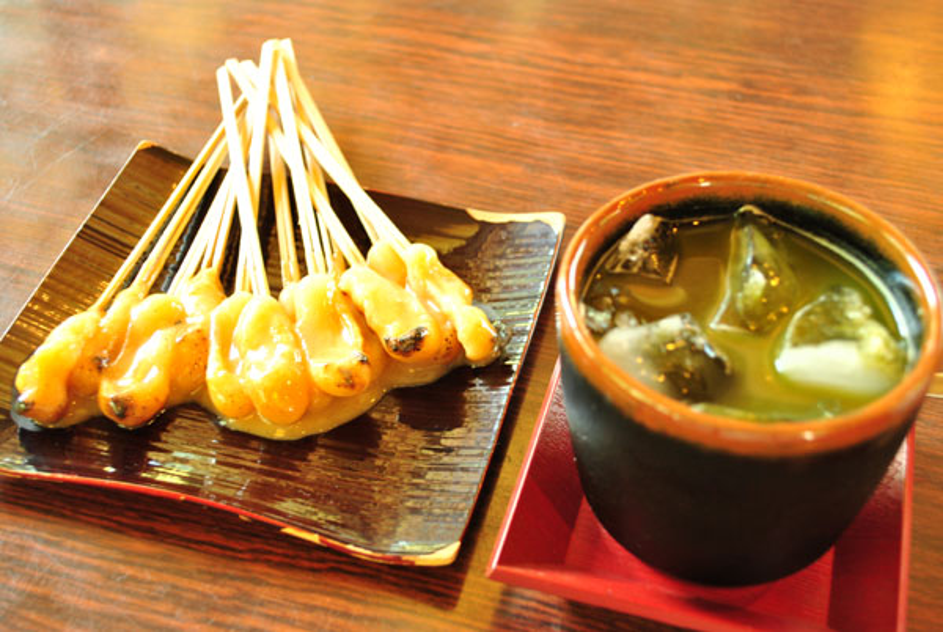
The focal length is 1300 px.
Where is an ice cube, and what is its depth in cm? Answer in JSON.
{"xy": [670, 357], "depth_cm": 27.6}
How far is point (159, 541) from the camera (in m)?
0.344
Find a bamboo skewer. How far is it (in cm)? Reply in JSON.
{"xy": [242, 191], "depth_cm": 42.6}
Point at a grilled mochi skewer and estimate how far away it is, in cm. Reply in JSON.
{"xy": [109, 316], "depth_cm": 38.8}
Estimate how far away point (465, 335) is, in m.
0.371
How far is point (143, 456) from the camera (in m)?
0.367
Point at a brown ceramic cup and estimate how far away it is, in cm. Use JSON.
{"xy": [730, 459], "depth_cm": 25.6}
